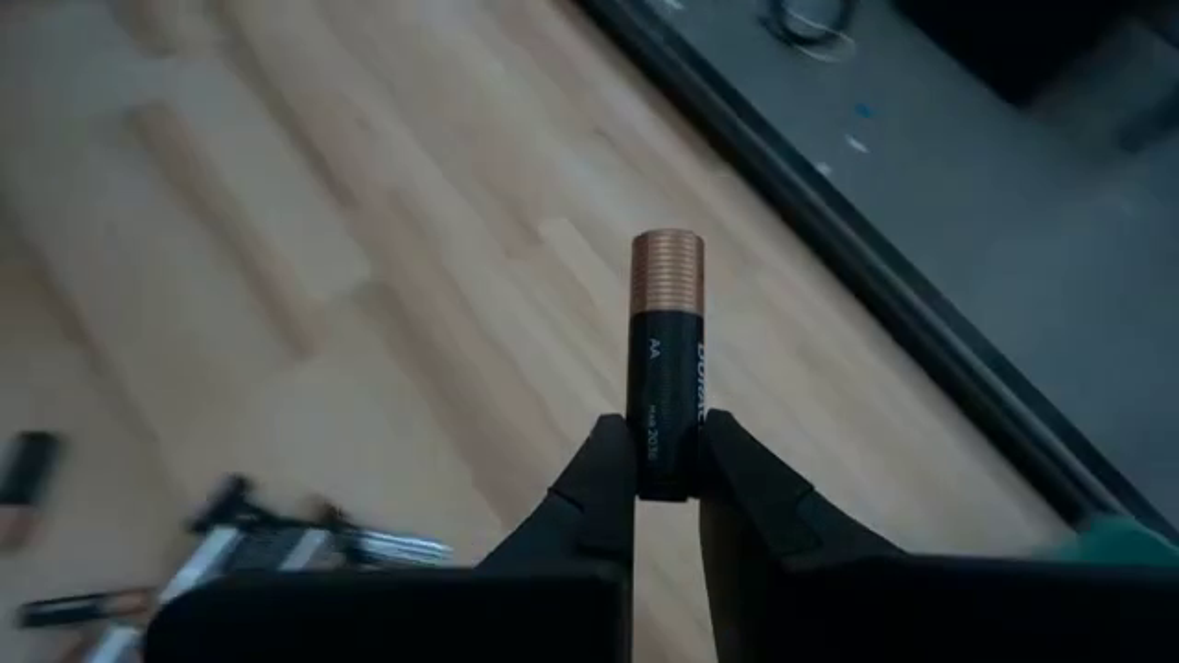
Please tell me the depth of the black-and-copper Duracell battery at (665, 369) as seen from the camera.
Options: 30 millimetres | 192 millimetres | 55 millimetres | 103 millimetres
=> 103 millimetres
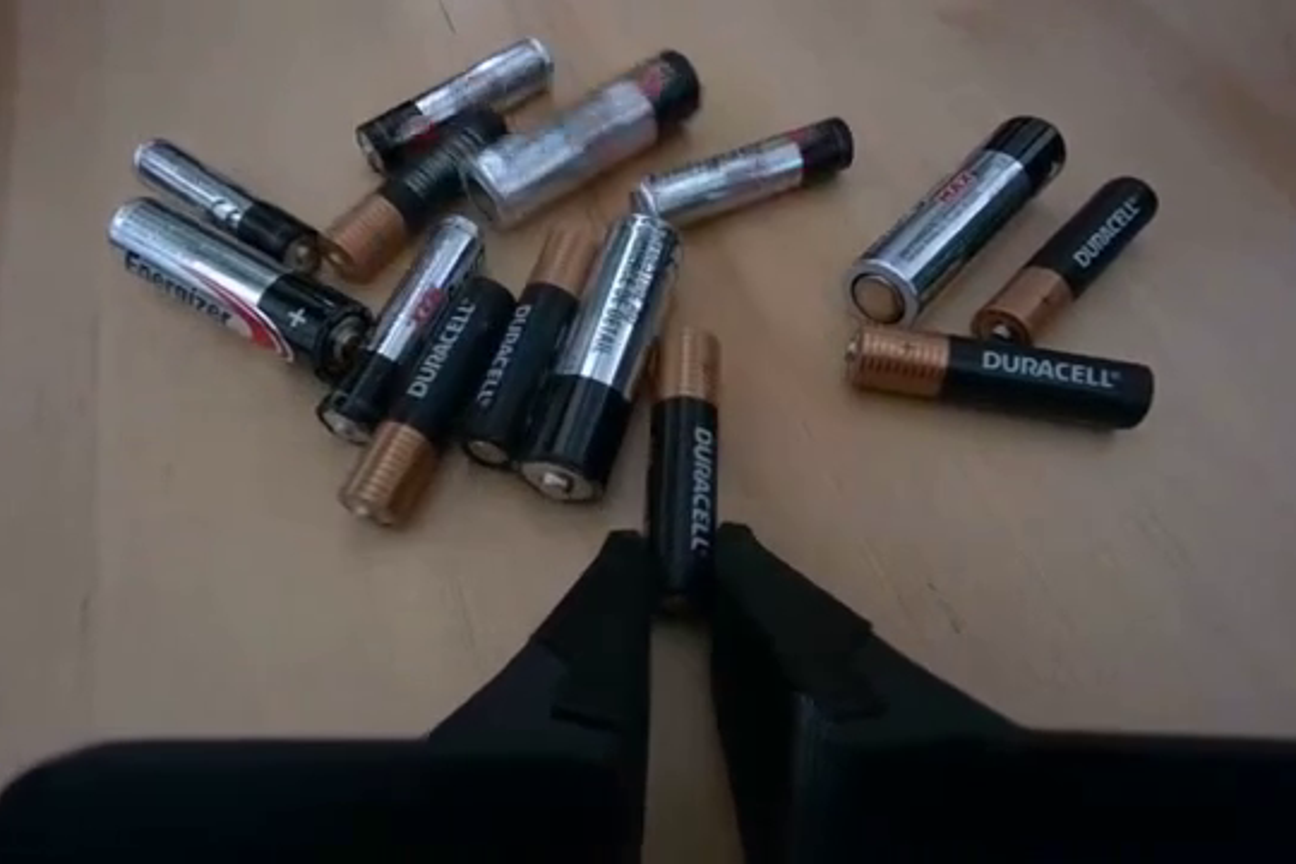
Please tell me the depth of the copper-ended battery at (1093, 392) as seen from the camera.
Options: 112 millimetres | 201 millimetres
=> 112 millimetres
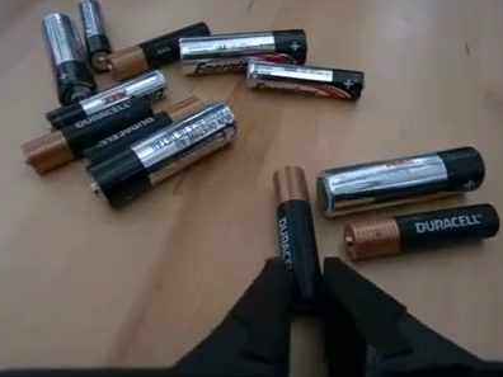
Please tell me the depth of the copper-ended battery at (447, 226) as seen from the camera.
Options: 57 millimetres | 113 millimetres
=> 113 millimetres
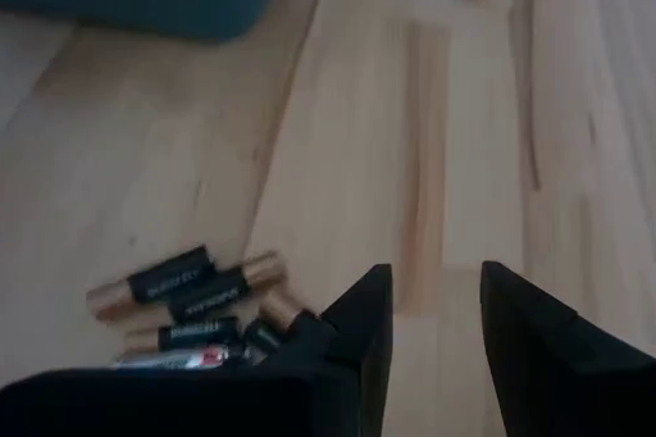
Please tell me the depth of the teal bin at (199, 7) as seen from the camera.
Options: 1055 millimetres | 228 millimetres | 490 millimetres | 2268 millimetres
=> 228 millimetres
